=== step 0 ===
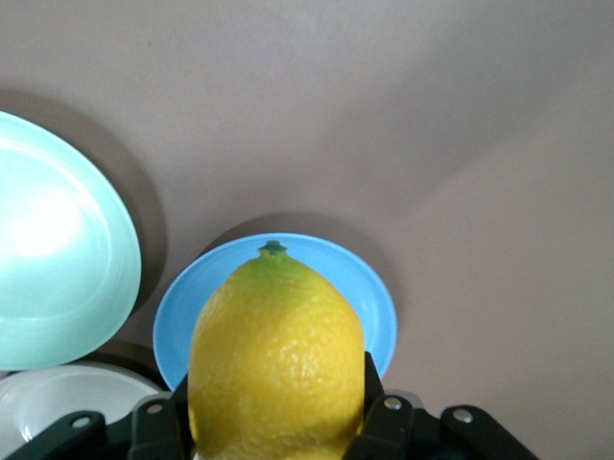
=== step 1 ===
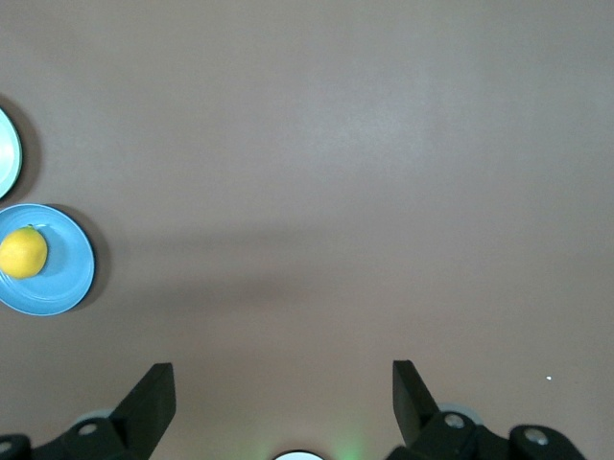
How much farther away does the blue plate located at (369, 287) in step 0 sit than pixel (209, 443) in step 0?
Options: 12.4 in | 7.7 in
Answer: 7.7 in
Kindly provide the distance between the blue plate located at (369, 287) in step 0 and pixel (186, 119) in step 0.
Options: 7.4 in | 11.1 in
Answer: 7.4 in
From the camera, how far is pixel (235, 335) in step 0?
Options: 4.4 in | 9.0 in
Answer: 4.4 in
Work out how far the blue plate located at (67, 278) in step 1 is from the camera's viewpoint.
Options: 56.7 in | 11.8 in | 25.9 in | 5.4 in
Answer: 25.9 in
